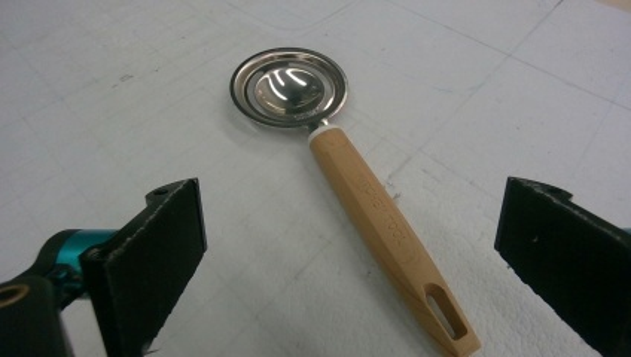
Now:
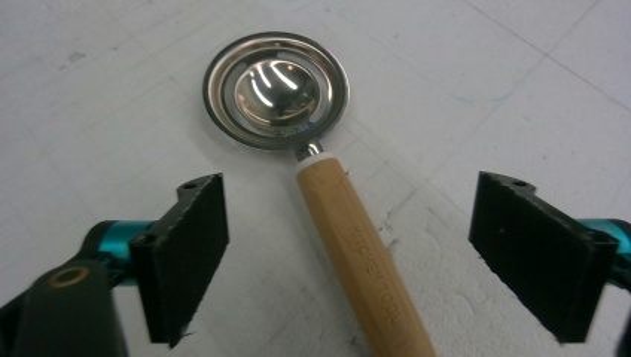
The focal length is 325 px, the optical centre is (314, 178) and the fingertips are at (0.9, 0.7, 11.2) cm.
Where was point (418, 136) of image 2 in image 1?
[409, 117]
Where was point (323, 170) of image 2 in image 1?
[331, 135]
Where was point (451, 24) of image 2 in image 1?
[427, 39]
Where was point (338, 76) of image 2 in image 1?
[338, 75]
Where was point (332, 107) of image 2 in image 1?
[335, 97]
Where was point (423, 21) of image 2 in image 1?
[404, 38]
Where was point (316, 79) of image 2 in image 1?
[320, 79]
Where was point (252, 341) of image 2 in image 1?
[280, 278]
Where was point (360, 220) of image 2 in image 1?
[369, 176]
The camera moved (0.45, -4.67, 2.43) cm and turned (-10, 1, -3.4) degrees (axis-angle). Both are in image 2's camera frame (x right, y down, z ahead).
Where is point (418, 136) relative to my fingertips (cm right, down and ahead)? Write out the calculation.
Match in image 1: (409, 117)
Lens distortion: small
With the camera's turn undone = (409, 117) rotated by (10, -1, 3.4) degrees = (413, 62)
Parallax in y = 62 − 136 = -74 px
Pixels from centre = 62 − 178 = -116 px
Depth = (focal length × move down − pixels from centre × move ahead) / parallax = (325 × (-4.67) − (-116) × 2.43) / (-74) = (-1517.75 − (-281.88)) / (-74) = -1235.87 / (-74) = 16.7 cm
Right of the camera = (x − centre x) × depth / focal length = (418 − 314) × 16.7 / 325 = 5.3 cm
Down from the camera = (y − centre y) × depth / focal length = (136 − 178) × 16.7 / 325 = -2.2 cm
Offset = (right, down, depth) − fingertips = (5.3, -2.2, 16.7) − (0.9, 0.7, 11.2) = (4.4, -2.9, 5.5) cm
Between the fingers? no
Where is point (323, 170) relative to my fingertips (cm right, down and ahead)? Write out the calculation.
Match in image 1: (331, 135)
Lens distortion: small
With the camera's turn undone = (331, 135) rotated by (10, -1, 3.4) degrees = (330, 76)
Parallax in y = 76 − 170 = -94 px
Pixels from centre = 76 − 178 = -102 px
Depth = (focal length × move down − pixels from centre × move ahead) / parallax = (325 × (-4.67) − (-102) × 2.43) / (-94) = (-1517.75 − (-247.86)) / (-94) = -1269.89 / (-94) = 13.5 cm
Right of the camera = (x − centre x) × depth / focal length = (323 − 314) × 13.5 / 325 = 0.4 cm
Down from the camera = (y − centre y) × depth / focal length = (170 − 178) × 13.5 / 325 = -0.3 cm
Offset = (right, down, depth) − fingertips = (0.4, -0.3, 13.5) − (0.9, 0.7, 11.2) = (-0.5, -1.0, 2.3) cm
Between the fingers? no
